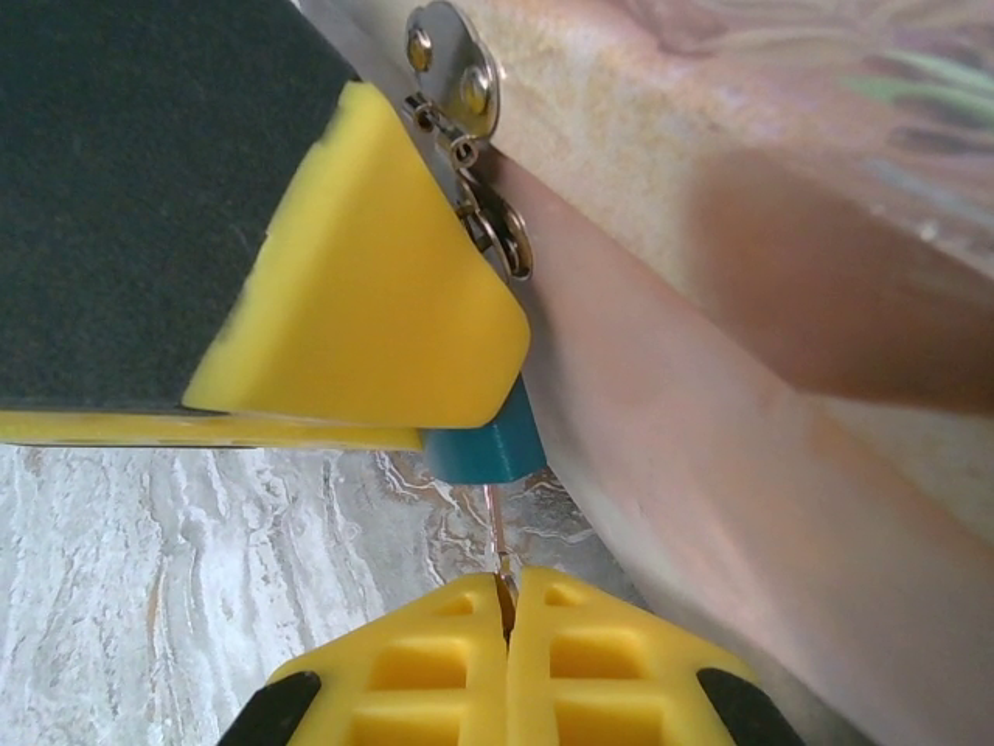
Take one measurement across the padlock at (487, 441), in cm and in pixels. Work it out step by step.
Actual size ≈ 1.7 cm
Opposite edges: (429, 465), (535, 423)
Size in pixels = sqrt((535 - 429)^2 + (465 - 423)^2) = 114 px
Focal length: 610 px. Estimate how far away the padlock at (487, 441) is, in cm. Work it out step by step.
Distance from the camera = focal length * actual size / size in pixels = 610 * 1.7 / 114 = 9.1 cm
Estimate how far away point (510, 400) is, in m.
0.084
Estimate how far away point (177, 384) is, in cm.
5.2
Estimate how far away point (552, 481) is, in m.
0.157
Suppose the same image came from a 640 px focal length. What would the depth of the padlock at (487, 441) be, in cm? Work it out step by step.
Distance from the camera = focal length * actual size / size in pixels = 640 * 1.7 / 114 = 9.5 cm
